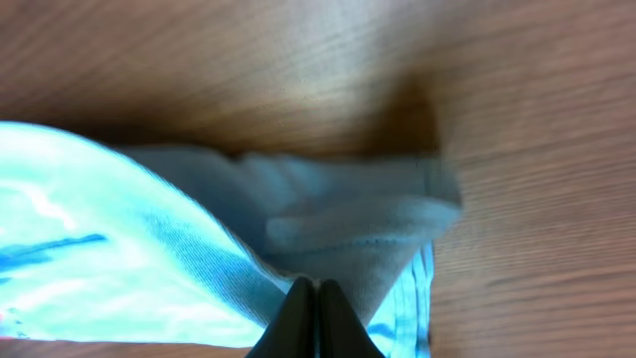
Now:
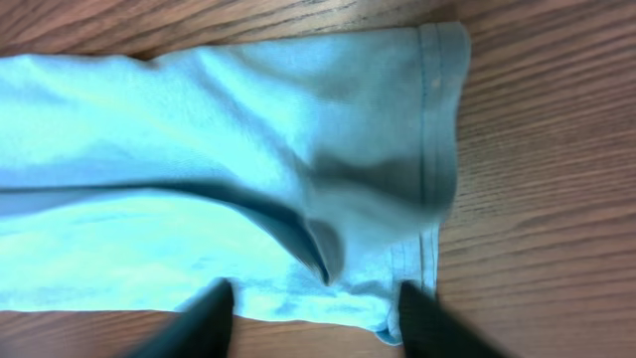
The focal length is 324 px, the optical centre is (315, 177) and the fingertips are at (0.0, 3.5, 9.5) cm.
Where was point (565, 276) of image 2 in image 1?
[525, 324]
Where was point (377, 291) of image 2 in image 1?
[384, 332]
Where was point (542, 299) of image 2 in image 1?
[509, 342]
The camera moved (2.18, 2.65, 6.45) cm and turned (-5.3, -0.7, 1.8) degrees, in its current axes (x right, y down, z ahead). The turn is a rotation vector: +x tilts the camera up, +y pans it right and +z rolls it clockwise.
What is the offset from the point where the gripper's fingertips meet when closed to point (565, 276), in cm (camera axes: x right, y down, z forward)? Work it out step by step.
Match in image 1: (525, 324)
Lens distortion: small
Without the rotation = (525, 324) rotated by (5.3, 0.7, -1.8) degrees = (527, 284)
Shift in x = 527 - 565 = -38 px
Pixels from centre = 527 - 315 = 212 px
Depth = (focal length * move right - pixels from centre * move ahead) / shift = (324 * 2.18 - 212 * 6.45) / (-38) = (706.32 - 1367.4) / (-38) = -661.08 / (-38) = 17.4 cm
Right of the camera ~ 13.7 cm
Down from the camera ~ 5.4 cm
From the fingertips = (right, down, depth) - fingertips = (13.7, 5.4, 17.4) - (0.0, 3.5, 9.5) = (13.7, 1.9, 7.9) cm
Is that point where the fingertips would close? no
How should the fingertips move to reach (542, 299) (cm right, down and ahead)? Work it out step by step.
Match in image 1: (509, 342)
Lens distortion: small
Without the rotation = (509, 342) rotated by (5.3, 0.7, -1.8) degrees = (511, 301)
Shift in x = 511 - 542 = -31 px
Pixels from centre = 511 - 315 = 196 px
Depth = (focal length * move right - pixels from centre * move ahead) / shift = (324 * 2.18 - 196 * 6.45) / (-31) = (706.32 - 1264.2) / (-31) = -557.88 / (-31) = 18.0 cm
Right of the camera ~ 12.8 cm
Down from the camera ~ 6.8 cm
From the fingertips = (right, down, depth) - fingertips = (12.8, 6.8, 18.0) - (0.0, 3.5, 9.5) = (12.8, 3.3, 8.5) cm
Is that point where the fingertips would close? no
